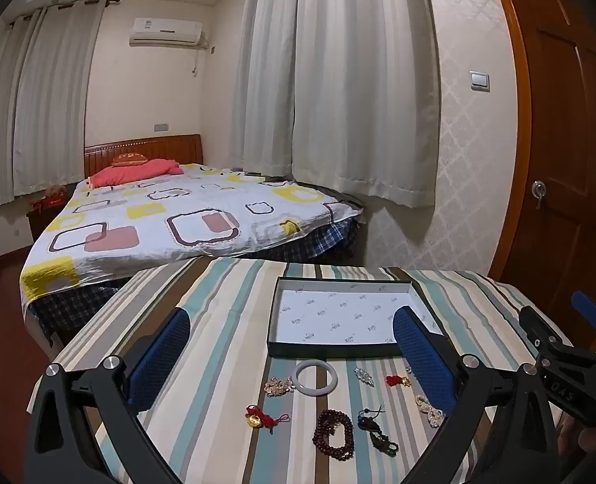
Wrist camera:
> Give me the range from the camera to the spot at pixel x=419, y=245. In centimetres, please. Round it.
approximately 108 cm
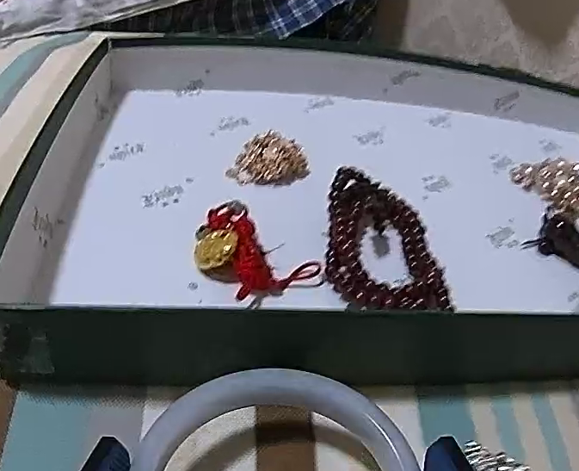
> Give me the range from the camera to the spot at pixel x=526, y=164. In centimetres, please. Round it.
approximately 27 cm
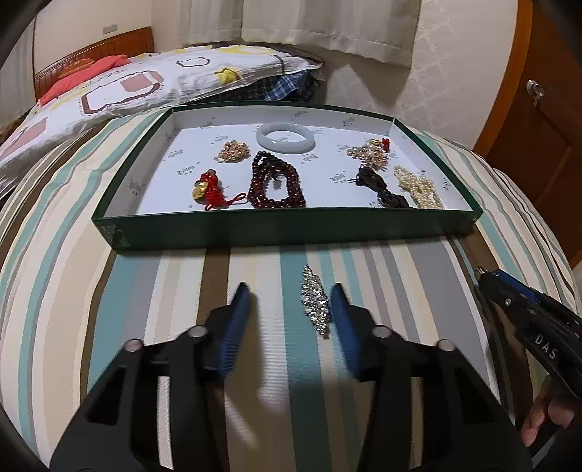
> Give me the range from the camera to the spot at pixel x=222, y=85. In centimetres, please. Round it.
approximately 56 cm
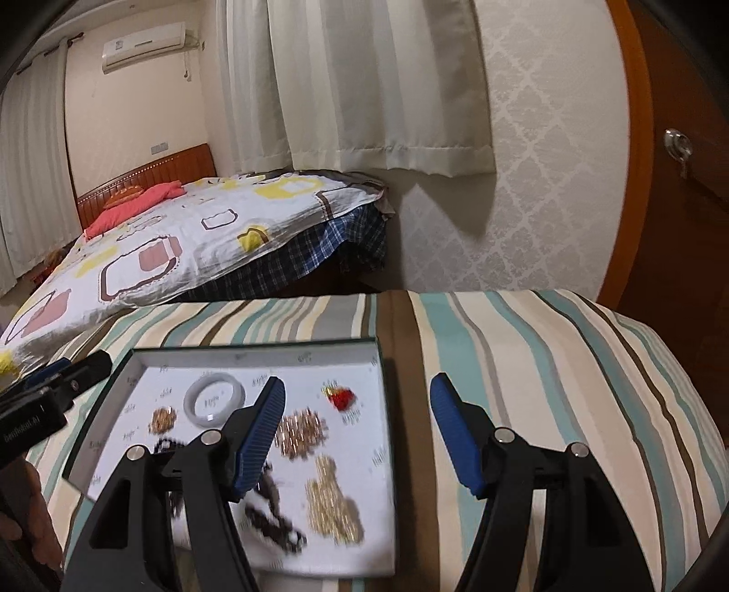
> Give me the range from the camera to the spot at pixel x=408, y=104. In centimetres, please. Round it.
approximately 57 cm
